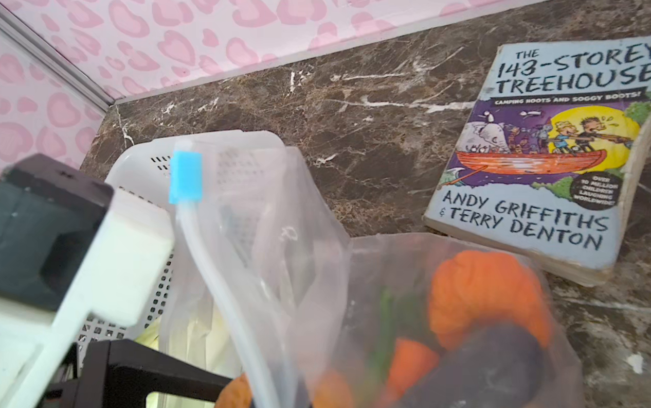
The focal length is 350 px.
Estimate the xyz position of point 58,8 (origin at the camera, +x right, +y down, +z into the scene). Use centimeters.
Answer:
(-47.6, -32.5, 53.8)

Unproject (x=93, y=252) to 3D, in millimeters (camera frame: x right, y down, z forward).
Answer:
(-58, 11, 80)

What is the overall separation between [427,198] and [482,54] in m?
0.17

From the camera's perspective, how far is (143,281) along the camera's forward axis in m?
0.09

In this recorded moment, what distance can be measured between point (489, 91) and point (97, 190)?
1.217 feet

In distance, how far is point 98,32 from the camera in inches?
22.63

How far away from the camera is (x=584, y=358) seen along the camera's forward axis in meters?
0.28

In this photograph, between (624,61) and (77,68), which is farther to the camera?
(77,68)

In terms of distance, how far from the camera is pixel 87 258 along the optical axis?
0.262ft

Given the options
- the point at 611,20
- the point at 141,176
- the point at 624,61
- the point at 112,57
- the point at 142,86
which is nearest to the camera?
the point at 624,61

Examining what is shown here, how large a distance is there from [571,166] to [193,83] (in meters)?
0.58

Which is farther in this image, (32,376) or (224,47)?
(224,47)

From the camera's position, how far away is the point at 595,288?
291mm

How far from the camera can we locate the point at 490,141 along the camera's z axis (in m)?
0.34

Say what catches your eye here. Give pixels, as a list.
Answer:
- stiffer zipper [230, 301]

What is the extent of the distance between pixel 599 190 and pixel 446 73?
7.66 inches

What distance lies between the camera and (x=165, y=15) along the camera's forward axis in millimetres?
527

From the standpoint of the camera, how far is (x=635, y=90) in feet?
1.00
